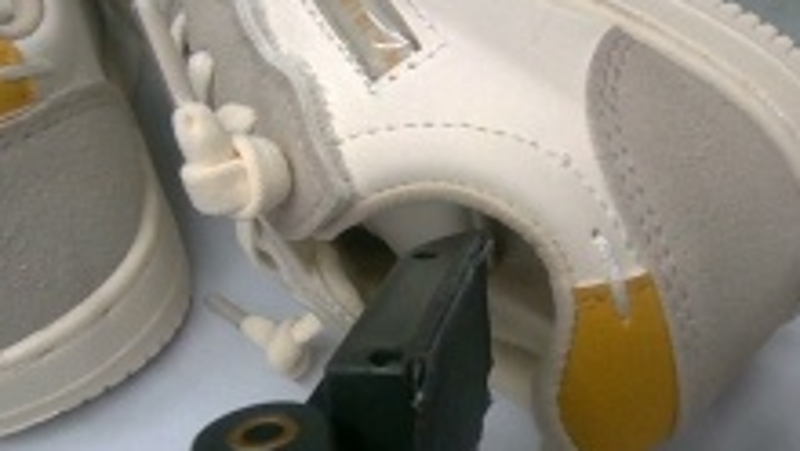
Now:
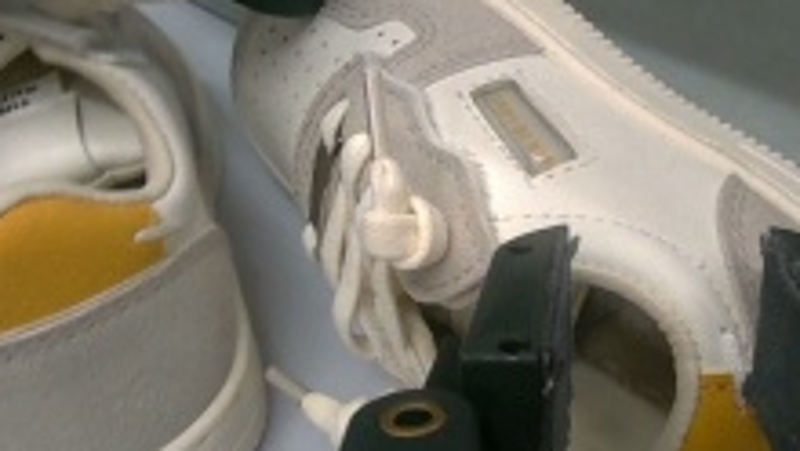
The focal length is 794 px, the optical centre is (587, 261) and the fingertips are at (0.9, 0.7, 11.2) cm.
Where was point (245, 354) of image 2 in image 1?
[155, 218]
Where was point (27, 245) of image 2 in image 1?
out of view
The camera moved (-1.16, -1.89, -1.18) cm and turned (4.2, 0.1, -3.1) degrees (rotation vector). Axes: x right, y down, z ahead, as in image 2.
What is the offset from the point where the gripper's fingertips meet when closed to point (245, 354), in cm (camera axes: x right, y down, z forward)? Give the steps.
In image 1: (155, 218)
Lens distortion: small
Corrected for the turn = (155, 218) rotated by (-4.2, -0.1, 3.1) degrees = (156, 253)
Disparity in y = 253 - 354 = -101 px
Pixels from centre = 253 - 261 = -8 px
Depth = (focal length * move down - pixels from centre * move ahead) / disparity = (794 * (-1.89) - (-8) * (-1.18)) / (-101) = (-1500.66 - 9.44) / (-101) = -1510.1 / (-101) = 15.0 cm
Right of the camera = (x - centre x) * depth / focal length = (245 - 587) * 15.0 / 794 = -6.5 cm
Down from the camera = (y - centre y) * depth / focal length = (354 - 261) * 15.0 / 794 = 1.8 cm
From the fingertips = (right, down, depth) - fingertips = (-6.5, 1.8, 15.0) - (0.9, 0.7, 11.2) = (-7.4, 1.1, 3.8) cm
Between the fingers? no
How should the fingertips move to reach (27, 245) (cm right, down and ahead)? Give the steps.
In image 1: out of view, so can't triangulate
Estimated depth ≈ 11.2 cm
Right of the camera = (x - centre x) * depth / focal length = (27 - 587) * 11.2 / 794 = -7.9 cm
Down from the camera = (y - centre y) * depth / focal length = (245 - 261) * 11.2 / 794 = -0.2 cm
From the fingertips = (right, down, depth) - fingertips = (-7.9, -0.2, 11.2) - (0.9, 0.7, 11.2) = (-8.8, -0.9, 0.0) cm
Between the fingers? no
